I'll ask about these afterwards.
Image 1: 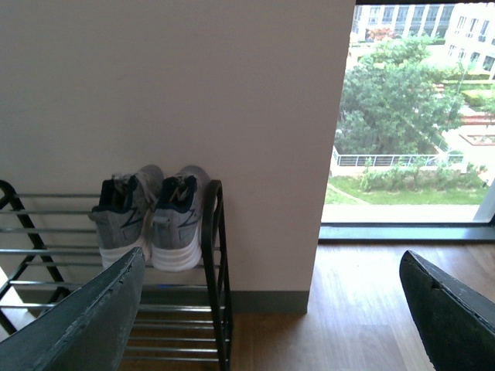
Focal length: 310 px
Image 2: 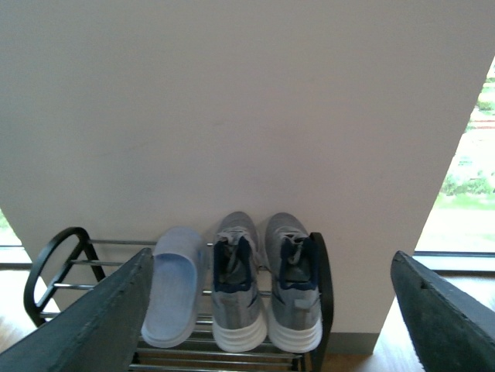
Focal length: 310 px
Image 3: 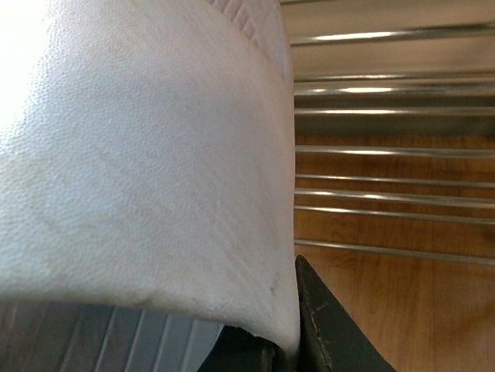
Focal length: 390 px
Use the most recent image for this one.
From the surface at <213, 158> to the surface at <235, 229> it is 0.013 meters.
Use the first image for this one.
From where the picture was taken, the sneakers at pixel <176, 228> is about 0.459 meters away.
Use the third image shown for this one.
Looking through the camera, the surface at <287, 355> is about 0.072 meters away.
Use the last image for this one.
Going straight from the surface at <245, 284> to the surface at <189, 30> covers 0.051 meters.
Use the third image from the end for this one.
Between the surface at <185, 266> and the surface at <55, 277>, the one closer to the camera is the surface at <185, 266>.
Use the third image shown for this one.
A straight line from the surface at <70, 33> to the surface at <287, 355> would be 0.070 meters long.
